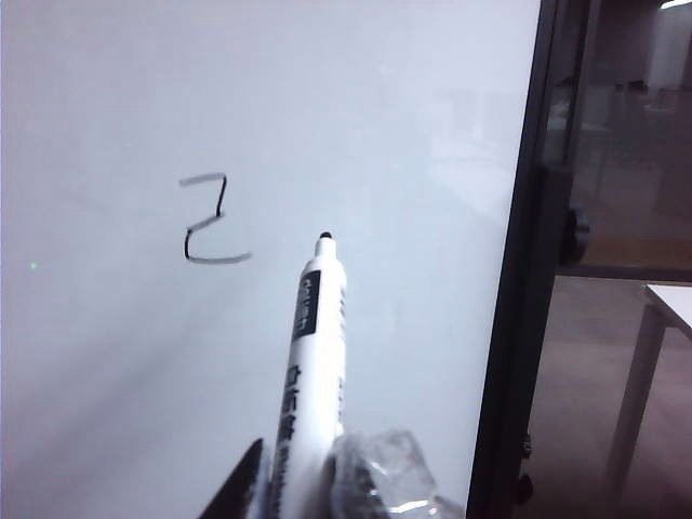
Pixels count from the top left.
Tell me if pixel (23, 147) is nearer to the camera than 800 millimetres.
yes

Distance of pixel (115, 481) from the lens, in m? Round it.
0.48 metres

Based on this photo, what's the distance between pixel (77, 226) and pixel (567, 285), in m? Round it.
2.98 metres

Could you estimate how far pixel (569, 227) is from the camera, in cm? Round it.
36 centimetres

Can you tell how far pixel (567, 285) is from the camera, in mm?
2946 millimetres

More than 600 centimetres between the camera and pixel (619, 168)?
no

